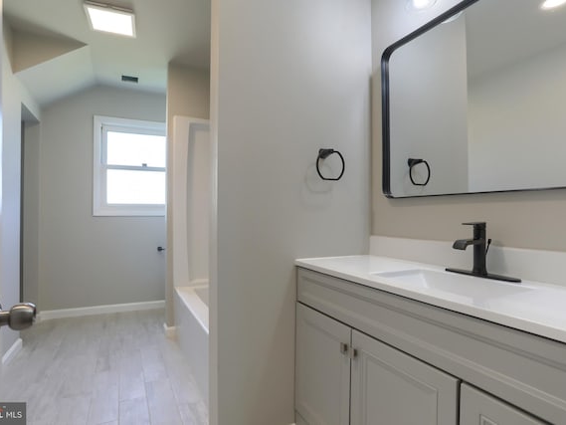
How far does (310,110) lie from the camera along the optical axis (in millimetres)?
1606

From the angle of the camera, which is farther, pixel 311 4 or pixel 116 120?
pixel 116 120

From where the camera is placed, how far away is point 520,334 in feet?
2.34

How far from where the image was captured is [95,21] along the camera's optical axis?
87.7 inches

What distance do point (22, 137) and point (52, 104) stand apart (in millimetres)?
476

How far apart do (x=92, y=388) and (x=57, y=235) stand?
202cm

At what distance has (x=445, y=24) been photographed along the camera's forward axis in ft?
4.76

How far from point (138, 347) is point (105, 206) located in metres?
1.78

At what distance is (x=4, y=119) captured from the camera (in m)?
2.19

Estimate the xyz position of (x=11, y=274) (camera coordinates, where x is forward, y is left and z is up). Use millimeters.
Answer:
(2381, 2159, -491)

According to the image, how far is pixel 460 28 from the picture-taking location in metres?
1.39

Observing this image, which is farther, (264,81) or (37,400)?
(37,400)

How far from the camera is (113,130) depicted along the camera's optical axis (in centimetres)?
363

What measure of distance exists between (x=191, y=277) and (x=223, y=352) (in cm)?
167

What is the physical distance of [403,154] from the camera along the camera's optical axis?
5.40 feet

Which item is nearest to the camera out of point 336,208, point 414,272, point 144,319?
point 414,272

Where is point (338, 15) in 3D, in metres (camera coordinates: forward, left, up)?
(1.70, -0.31, 1.09)

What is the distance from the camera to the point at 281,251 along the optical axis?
1.52 m

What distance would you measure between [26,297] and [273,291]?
313 cm

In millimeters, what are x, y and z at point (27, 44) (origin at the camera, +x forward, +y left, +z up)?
(2386, 2034, 1337)

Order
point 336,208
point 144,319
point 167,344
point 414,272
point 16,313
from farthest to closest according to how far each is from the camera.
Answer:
point 144,319 → point 167,344 → point 336,208 → point 414,272 → point 16,313

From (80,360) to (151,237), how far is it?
1.63 metres

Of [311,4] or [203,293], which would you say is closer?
[311,4]
